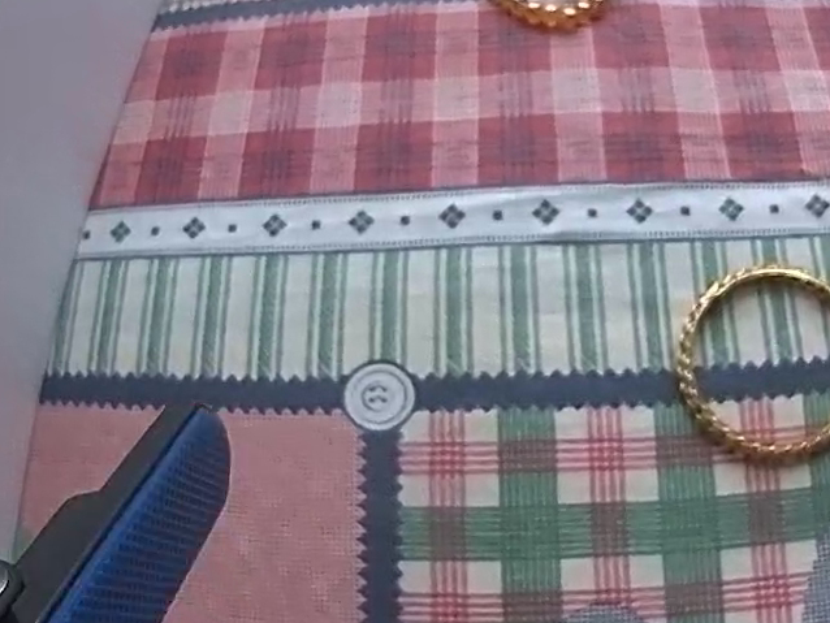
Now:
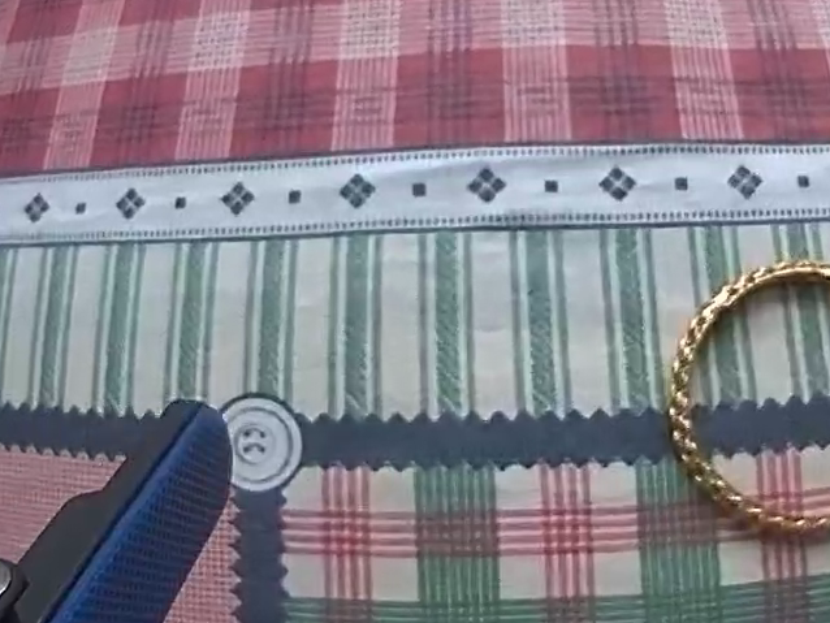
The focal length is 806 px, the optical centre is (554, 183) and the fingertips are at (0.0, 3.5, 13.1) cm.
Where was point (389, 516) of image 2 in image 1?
[478, 445]
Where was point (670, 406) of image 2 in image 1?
[677, 366]
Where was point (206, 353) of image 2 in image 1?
[339, 332]
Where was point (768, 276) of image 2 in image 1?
[747, 275]
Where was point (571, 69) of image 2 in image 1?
[605, 129]
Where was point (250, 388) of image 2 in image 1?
[375, 356]
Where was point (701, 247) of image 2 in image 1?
[699, 256]
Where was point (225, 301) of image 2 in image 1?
[354, 295]
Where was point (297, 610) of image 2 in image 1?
[408, 516]
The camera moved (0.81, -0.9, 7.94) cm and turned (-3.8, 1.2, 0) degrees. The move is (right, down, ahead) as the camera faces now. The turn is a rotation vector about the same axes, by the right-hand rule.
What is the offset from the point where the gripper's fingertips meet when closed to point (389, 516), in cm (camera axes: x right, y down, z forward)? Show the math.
In image 1: (478, 445)
Lens distortion: too large to triangulate
Estimated depth ≈ 16.6 cm
Right of the camera ≈ -3.7 cm
Down from the camera ≈ 7.4 cm
Offset = (right, down, depth) − fingertips = (-3.7, 7.4, 16.6) − (0.0, 3.5, 13.1) = (-3.7, 3.9, 3.5) cm
If I closed now, would that point be between the fingertips? no
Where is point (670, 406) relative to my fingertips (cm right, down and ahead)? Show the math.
In image 1: (677, 366)
Lens distortion: small
With the camera's turn undone = (677, 366) rotated by (3.8, -1.2, 0) degrees = (658, 310)
Shift in y = 310 − 406 = -96 px
Pixels from centre = 310 − 183 = 127 px
Depth = (focal length × move down − pixels from centre × move ahead) / shift = (806 × (-0.9) − 127 × 7.94) / (-96) = (-725.4 − 1008.38) / (-96) = -1733.78 / (-96) = 18.1 cm
Right of the camera ≈ 2.7 cm
Down from the camera ≈ 5.2 cm
Offset = (right, down, depth) − fingertips = (2.7, 5.2, 18.1) − (0.0, 3.5, 13.1) = (2.7, 1.7, 5.0) cm
If I closed now, would that point be between the fingertips? no
